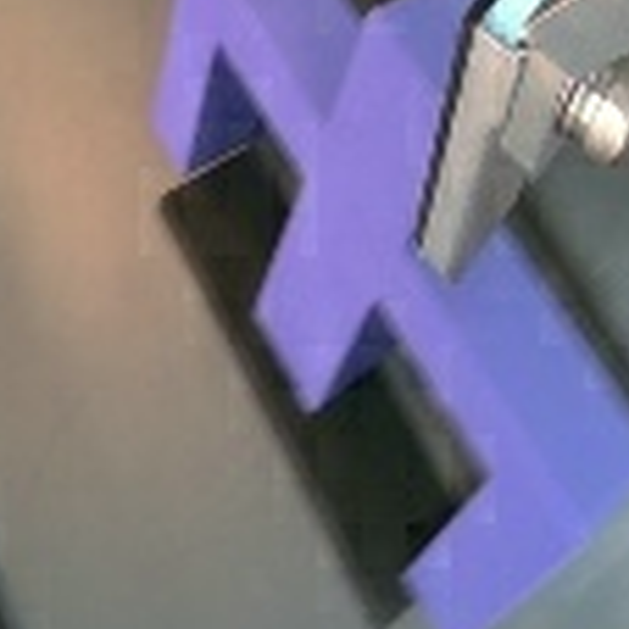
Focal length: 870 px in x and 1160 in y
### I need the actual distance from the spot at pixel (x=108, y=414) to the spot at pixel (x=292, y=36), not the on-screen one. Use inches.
~5.9 inches

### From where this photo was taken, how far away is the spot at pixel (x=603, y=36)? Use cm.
~10.4 centimeters

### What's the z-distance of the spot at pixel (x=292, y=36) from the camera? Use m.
~0.231 meters

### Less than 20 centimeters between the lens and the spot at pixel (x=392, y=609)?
No

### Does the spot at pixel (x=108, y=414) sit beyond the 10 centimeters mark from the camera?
Yes

